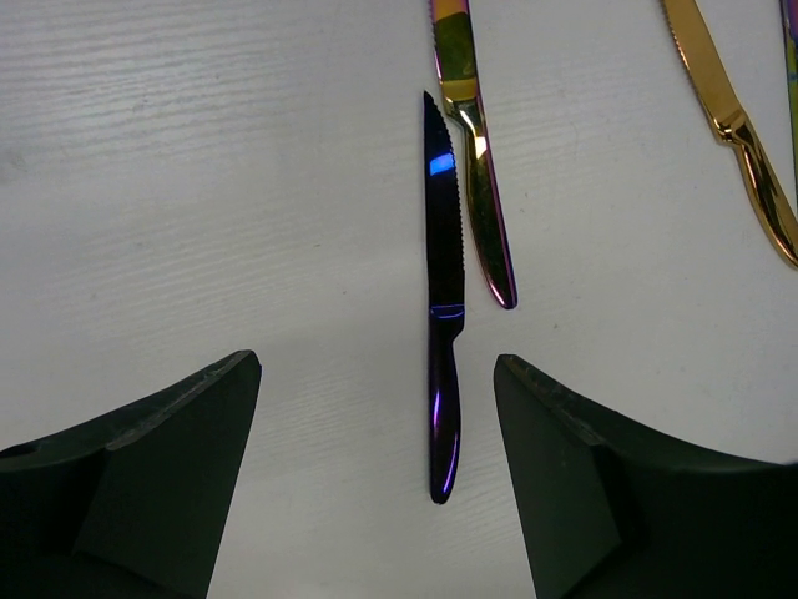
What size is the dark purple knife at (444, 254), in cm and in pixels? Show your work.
Physical size ≈ 20.0 cm
Edge pixels: (442, 116), (449, 495)
Apparent size = √((449 − 442)² + (495 − 116)²) = 379 px
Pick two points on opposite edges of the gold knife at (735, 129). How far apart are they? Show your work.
Physical size ≈ 1.9 cm
Edge pixels: (717, 138), (750, 123)
Apparent size = √((750 − 717)² + (138 − 123)²) = 36 px
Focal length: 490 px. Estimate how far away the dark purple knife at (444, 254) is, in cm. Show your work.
Distance from the camera = focal length × physical size ÷ apparent size = 490 × 20.0 ÷ 379 = 25.9 cm
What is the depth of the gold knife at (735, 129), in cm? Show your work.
Distance from the camera = focal length × physical size ÷ apparent size = 490 × 1.9 ÷ 36 = 25.9 cm
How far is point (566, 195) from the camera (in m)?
0.25
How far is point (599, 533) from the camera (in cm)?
7.6
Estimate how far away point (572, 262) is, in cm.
26.2
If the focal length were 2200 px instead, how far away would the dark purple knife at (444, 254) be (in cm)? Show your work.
Distance from the camera = focal length × physical size ÷ apparent size = 2200 × 20.0 ÷ 379 = 116.1 cm
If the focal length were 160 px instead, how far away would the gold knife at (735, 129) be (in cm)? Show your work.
Distance from the camera = focal length × physical size ÷ apparent size = 160 × 1.9 ÷ 36 = 8.4 cm
